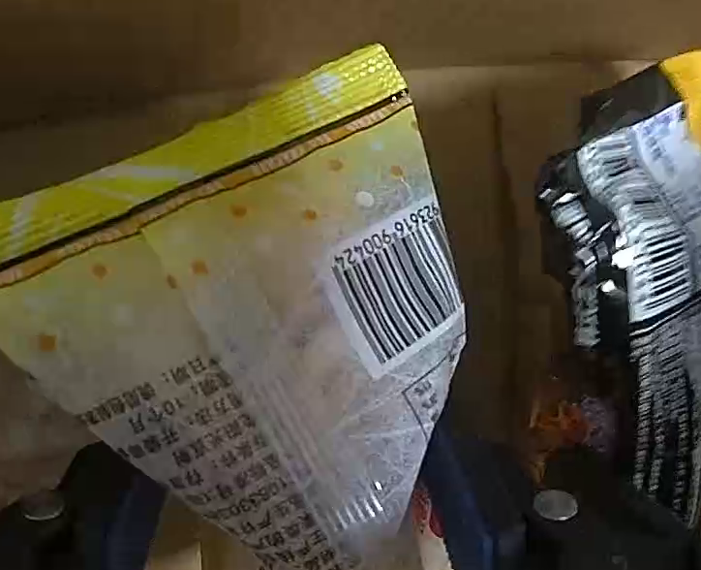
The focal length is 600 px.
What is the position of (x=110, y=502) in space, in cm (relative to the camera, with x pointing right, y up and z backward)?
(-3.6, -3.5, -8.4)

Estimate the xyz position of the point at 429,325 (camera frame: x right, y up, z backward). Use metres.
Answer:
(0.013, -0.007, -0.101)

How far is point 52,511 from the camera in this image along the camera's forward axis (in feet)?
0.255

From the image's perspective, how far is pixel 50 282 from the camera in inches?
2.74

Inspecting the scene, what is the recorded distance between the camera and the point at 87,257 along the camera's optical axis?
72 mm

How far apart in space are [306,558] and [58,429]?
3.18 inches

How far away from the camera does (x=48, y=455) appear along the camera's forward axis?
140 mm

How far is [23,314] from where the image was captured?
6.8 cm

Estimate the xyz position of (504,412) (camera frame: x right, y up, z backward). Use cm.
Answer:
(4.8, -4.0, -17.9)

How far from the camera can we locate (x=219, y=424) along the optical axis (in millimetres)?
88

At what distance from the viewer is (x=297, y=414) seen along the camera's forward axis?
0.303 ft

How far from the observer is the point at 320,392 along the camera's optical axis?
0.305 ft

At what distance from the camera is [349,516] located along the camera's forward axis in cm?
10.1

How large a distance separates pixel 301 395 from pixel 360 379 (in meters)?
0.010

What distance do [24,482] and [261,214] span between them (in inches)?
4.43
